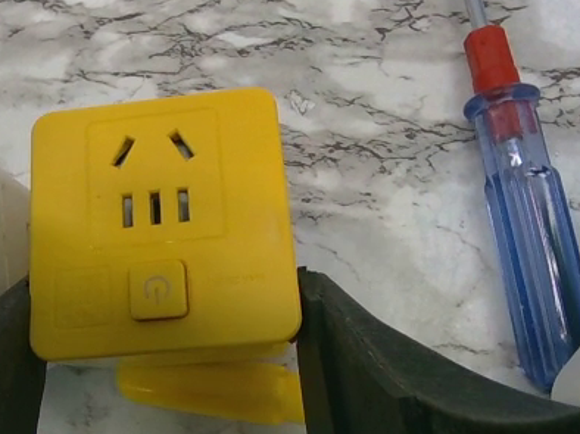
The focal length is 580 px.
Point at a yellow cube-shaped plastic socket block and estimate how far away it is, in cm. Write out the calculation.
Location: (164, 236)
Edges: (31, 239), (288, 213)
Apparent size = √((288 - 31)² + (239 - 213)²) = 258 px
Real size ≈ 5.8 cm
Distance from the camera = focal length · real size / apparent size = 580 · 5.8 / 258 = 13.0 cm
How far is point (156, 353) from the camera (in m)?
0.120
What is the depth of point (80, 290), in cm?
12.5
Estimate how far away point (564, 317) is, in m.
0.170
